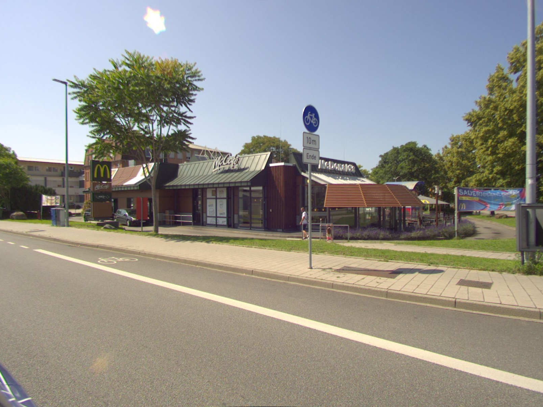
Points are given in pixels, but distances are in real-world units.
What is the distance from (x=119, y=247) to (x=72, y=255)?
1586 millimetres

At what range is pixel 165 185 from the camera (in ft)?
95.4

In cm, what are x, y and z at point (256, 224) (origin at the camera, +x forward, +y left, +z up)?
(2386, 103, -146)

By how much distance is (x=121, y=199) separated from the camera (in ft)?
111

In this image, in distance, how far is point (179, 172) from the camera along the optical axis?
30034mm

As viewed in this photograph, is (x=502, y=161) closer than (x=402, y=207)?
Yes

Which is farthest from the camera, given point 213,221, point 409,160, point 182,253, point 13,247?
point 409,160

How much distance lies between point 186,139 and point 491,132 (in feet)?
57.1

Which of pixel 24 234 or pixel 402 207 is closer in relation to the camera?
pixel 24 234

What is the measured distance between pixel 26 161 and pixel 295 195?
73.4 m

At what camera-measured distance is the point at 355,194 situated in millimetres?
21034

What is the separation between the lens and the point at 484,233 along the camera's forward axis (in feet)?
79.5

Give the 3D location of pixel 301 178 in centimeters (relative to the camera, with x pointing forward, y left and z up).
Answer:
(2325, -203, 165)

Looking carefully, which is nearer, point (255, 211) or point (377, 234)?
point (377, 234)

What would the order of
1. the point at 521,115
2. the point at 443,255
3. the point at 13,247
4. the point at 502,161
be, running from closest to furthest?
the point at 443,255 → the point at 13,247 → the point at 521,115 → the point at 502,161

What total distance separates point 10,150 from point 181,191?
42.1m

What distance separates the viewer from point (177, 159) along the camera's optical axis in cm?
6949

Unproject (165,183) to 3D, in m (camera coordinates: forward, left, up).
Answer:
(29.61, 9.30, 1.67)

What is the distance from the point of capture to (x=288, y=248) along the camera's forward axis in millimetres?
10427

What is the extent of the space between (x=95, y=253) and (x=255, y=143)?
185ft

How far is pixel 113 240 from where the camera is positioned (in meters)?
14.1

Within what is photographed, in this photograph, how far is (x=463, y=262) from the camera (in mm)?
7563

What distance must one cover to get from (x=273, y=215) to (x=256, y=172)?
3027mm
